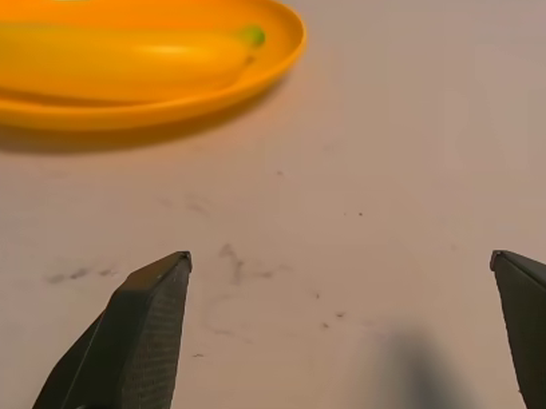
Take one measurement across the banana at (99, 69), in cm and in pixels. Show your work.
Actual size ≈ 3.3 cm
Edge pixels: (99, 99), (100, 28)
Size in the image = √((100 - 99)² + (99 - 28)²) = 71 px
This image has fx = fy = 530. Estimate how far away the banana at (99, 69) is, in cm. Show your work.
Depth = focal length · actual size / size in the image = 530 · 3.3 / 71 = 24.6 cm
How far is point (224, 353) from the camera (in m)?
0.152
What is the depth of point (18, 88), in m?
0.243
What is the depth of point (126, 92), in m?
0.239
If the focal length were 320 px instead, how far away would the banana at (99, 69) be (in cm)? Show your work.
Depth = focal length · actual size / size in the image = 320 · 3.3 / 71 = 14.9 cm
